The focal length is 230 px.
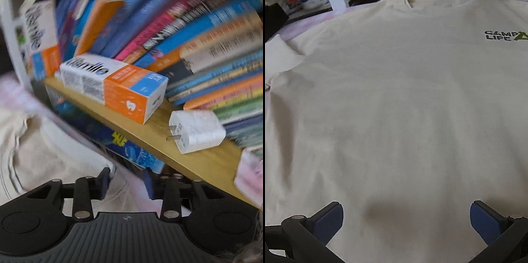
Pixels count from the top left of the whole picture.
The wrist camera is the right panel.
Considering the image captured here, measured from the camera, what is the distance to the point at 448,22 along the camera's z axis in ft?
1.141

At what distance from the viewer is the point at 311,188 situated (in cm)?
19.6

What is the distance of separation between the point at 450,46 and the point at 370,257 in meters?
0.275

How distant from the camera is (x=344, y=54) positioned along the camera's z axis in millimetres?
340

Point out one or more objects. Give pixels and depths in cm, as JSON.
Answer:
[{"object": "cream T-shirt", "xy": [407, 97], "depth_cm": 24.6}]

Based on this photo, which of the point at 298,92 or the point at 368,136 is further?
the point at 298,92

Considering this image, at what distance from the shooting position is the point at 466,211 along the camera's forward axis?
0.159 m

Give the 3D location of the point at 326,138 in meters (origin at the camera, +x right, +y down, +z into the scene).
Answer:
(-0.072, 0.007, 0.229)

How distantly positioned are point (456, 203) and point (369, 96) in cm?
15.3

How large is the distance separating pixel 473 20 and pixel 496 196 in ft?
1.001

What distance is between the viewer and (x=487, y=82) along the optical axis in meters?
0.239

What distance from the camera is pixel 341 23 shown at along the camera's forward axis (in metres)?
0.431

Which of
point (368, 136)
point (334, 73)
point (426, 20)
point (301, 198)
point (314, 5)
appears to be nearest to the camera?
point (301, 198)

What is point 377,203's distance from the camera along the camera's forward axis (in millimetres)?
176

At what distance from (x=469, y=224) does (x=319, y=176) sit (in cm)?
13.7

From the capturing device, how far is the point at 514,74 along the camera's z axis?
0.790ft

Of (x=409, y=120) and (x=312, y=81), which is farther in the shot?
(x=312, y=81)

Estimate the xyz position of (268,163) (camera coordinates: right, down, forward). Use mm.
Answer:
(-141, 32, 223)
